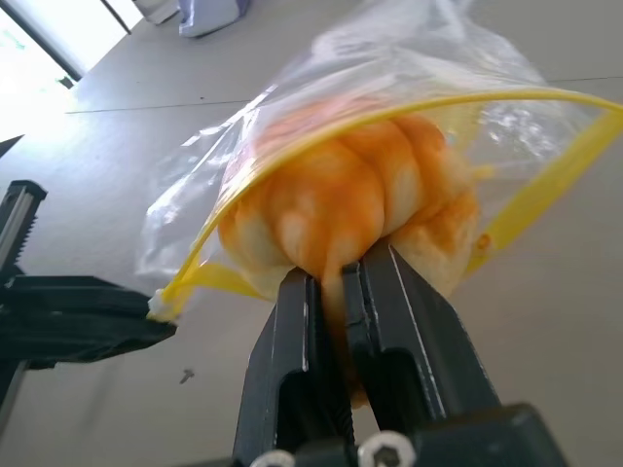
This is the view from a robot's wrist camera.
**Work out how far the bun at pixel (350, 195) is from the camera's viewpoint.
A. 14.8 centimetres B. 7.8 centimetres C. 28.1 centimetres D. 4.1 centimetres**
B

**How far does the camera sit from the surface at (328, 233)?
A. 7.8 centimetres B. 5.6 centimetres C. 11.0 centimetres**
A

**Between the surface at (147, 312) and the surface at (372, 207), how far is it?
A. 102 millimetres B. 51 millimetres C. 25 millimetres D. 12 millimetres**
A

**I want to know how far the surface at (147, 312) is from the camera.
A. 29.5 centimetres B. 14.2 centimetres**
B

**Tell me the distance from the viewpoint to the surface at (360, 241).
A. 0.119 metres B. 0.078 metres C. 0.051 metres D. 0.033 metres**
B

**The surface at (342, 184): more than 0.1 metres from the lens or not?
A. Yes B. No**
B

